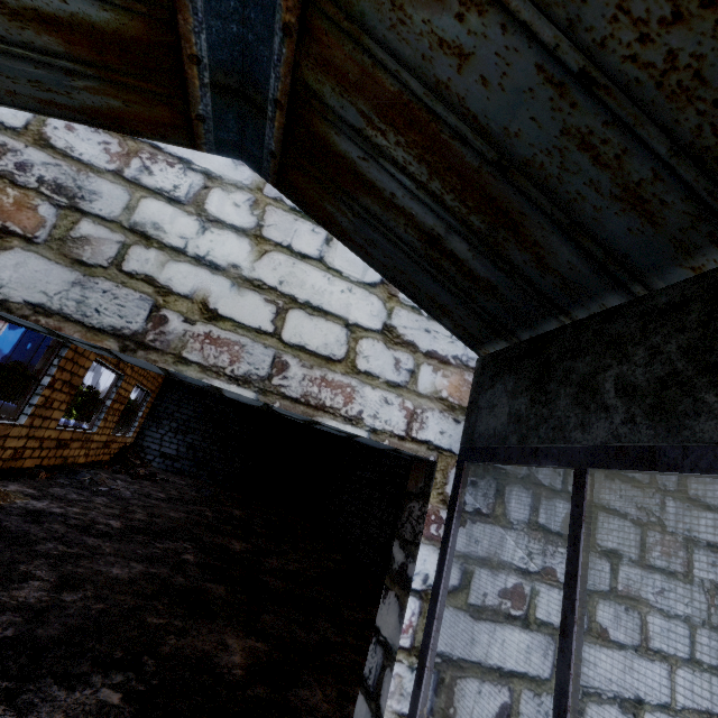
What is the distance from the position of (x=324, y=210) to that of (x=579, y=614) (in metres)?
2.03

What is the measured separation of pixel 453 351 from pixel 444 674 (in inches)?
65.0

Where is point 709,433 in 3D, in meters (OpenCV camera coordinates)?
(0.95, 0.20, 0.97)

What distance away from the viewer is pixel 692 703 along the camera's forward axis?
2146 mm

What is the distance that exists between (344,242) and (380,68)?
938 millimetres

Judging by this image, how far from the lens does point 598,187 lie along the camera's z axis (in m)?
1.14

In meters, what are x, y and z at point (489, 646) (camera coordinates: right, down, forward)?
(0.67, 1.48, 1.85)

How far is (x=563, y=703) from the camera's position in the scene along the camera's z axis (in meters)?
1.06

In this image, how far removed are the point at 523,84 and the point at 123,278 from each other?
1.78m

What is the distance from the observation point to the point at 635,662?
6.86 ft

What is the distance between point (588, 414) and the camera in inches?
53.0

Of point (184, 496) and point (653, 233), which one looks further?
point (184, 496)

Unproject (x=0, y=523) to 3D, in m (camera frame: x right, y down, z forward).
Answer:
(-5.22, 2.39, 5.23)

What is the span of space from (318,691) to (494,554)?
2970mm

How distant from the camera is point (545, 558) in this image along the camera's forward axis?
2064 mm

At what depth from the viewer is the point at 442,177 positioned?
4.66ft

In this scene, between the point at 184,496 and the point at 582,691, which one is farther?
the point at 184,496

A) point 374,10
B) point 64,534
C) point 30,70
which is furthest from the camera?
point 64,534

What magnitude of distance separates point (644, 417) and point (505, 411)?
675 millimetres

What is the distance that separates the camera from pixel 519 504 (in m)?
2.09

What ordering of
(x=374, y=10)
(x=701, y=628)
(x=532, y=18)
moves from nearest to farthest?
(x=532, y=18) → (x=374, y=10) → (x=701, y=628)

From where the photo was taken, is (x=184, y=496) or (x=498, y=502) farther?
(x=184, y=496)

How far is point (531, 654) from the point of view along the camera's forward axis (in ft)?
6.25
